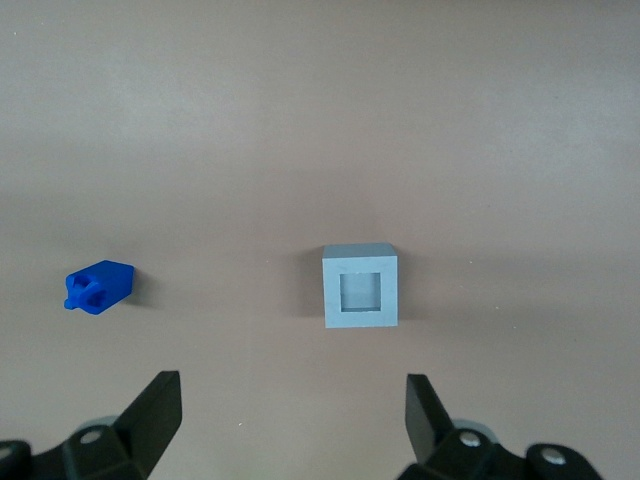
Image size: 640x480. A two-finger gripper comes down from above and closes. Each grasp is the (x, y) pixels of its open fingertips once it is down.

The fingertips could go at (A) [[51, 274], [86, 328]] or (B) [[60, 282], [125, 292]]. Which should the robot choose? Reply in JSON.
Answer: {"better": "B", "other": "slips"}

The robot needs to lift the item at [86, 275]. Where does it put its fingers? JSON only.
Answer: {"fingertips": [[73, 263], [108, 318]]}

